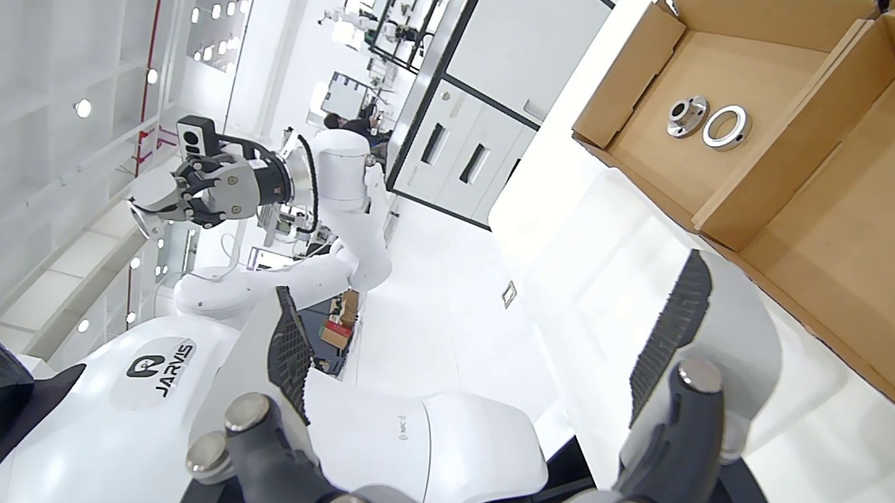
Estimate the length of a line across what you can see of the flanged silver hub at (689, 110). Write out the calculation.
Actual span ~ 5.7 cm
Edges: (672, 136), (699, 96)
Span in pixels = sqrt((699 - 672)**2 + (136 - 96)**2) = 48 px
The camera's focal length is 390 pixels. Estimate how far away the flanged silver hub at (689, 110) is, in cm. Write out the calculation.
Depth = focal length * actual span / span in pixels = 390 * 5.7 / 48 = 46.3 cm
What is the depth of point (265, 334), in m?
0.098
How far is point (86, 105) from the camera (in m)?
4.094
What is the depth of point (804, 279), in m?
0.317
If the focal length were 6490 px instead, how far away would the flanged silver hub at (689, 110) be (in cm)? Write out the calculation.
Depth = focal length * actual span / span in pixels = 6490 * 5.7 / 48 = 770.7 cm
